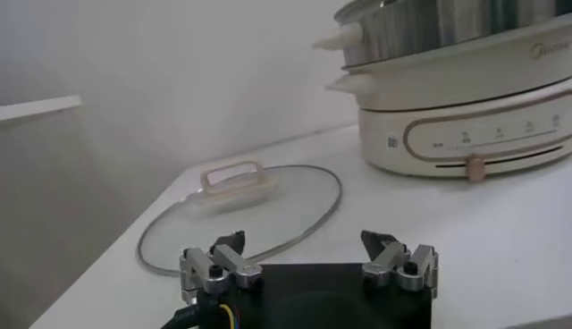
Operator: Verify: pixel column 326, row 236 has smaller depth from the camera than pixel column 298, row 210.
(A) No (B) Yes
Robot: B
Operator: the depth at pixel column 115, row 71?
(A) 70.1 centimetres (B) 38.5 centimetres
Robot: A
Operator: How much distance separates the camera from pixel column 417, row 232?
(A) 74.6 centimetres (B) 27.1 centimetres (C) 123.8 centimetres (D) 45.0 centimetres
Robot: B
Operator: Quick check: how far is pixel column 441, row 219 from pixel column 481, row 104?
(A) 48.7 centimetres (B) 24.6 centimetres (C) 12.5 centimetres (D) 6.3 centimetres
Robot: C
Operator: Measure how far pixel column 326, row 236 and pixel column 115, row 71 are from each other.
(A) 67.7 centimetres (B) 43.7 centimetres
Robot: A
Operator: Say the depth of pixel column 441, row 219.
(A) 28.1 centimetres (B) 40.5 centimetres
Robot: A
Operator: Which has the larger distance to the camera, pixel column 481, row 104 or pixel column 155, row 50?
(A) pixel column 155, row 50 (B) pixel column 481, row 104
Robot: A
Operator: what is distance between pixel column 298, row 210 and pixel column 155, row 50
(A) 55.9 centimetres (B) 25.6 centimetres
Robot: A
